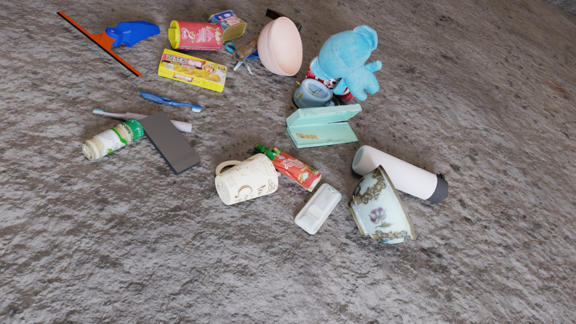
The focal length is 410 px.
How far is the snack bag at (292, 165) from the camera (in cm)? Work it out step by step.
Edge pixels: (257, 144), (317, 184)
True size parallel to the image plane ≈ 15.3 cm
Size in pixels = √((317 − 257)² + (184 − 144)²) = 72 px
Distance from the camera = focal length × true size / size in pixels = 410 × 15.3 / 72 = 87.1 cm
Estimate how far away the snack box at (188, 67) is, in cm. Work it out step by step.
Edge pixels: (160, 61), (225, 79)
True size parallel to the image plane ≈ 16.0 cm
Size in pixels = √((225 − 160)² + (79 − 61)²) = 67 px
Distance from the camera = focal length × true size / size in pixels = 410 × 16.0 / 67 = 97.9 cm
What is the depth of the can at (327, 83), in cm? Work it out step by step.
Edge pixels: (307, 69), (354, 97)
True size parallel to the image plane ≈ 14.7 cm
Size in pixels = √((354 − 307)² + (97 − 69)²) = 55 px
Distance from the camera = focal length × true size / size in pixels = 410 × 14.7 / 55 = 109.6 cm
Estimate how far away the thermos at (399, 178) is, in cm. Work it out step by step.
Edge pixels: (354, 156), (447, 193)
True size parallel to the image plane ≈ 23.6 cm
Size in pixels = √((447 − 354)² + (193 − 156)²) = 100 px
Distance from the camera = focal length × true size / size in pixels = 410 × 23.6 / 100 = 96.8 cm
